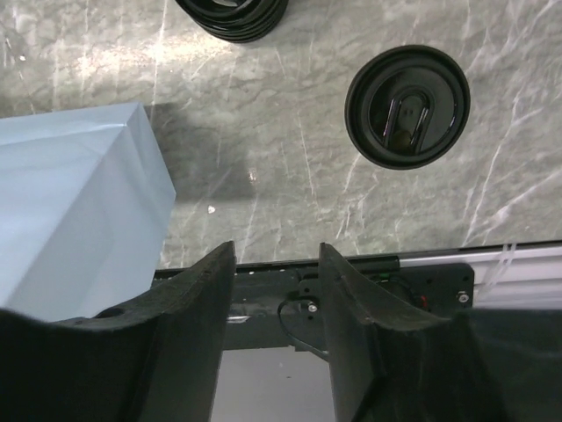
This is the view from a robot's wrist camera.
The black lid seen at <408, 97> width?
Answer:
about 8.7 cm
